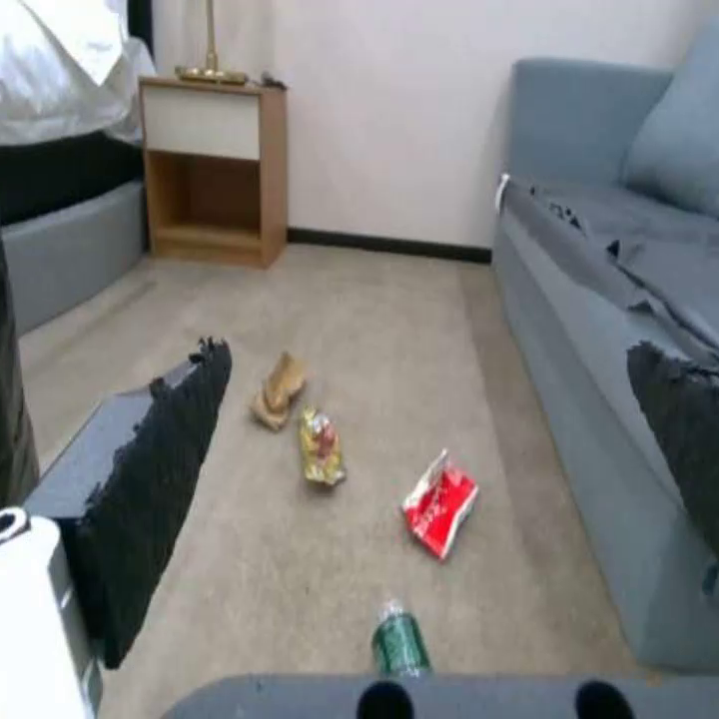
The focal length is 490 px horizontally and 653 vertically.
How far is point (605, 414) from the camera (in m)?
0.716
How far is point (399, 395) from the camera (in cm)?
108.1
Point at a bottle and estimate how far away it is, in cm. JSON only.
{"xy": [398, 643], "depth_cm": 52.1}
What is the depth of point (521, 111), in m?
1.681
